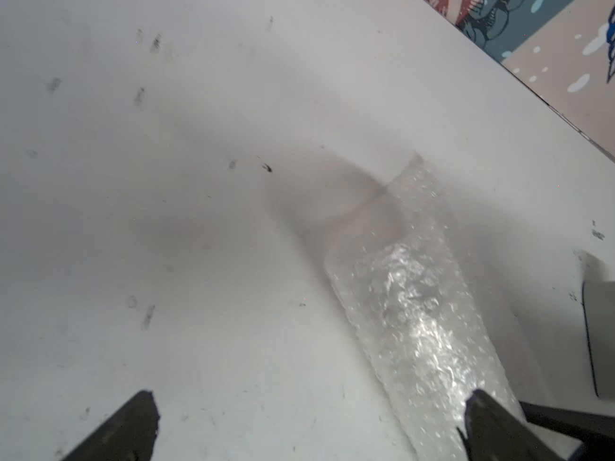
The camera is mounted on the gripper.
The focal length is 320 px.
How far is the bubble wrap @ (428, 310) from the end of the gripper fingers (inches)? -> 3.9 inches
